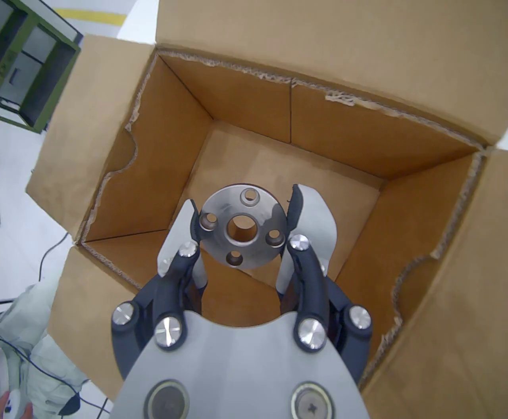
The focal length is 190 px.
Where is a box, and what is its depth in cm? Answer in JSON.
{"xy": [378, 105], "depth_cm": 13.1}
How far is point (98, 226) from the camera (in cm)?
21.3
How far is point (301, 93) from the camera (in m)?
0.16
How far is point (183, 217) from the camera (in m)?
0.11
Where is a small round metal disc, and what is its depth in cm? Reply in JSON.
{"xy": [233, 201], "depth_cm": 11.4}
